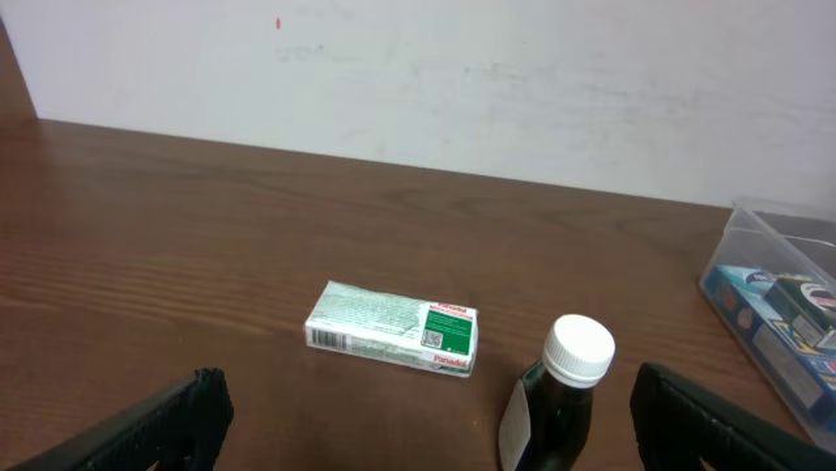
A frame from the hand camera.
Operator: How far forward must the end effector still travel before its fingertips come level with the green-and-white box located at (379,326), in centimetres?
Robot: Around 17.4 centimetres forward.
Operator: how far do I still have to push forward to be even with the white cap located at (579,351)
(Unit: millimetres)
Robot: 80 millimetres along the approach axis.
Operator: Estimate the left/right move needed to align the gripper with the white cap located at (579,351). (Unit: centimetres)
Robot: About 7.2 centimetres right.
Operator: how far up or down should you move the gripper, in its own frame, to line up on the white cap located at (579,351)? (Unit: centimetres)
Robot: Go 6.0 centimetres down.
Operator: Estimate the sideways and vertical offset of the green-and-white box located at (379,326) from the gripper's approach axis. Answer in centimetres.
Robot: Move 3.0 centimetres left and 11.9 centimetres down.
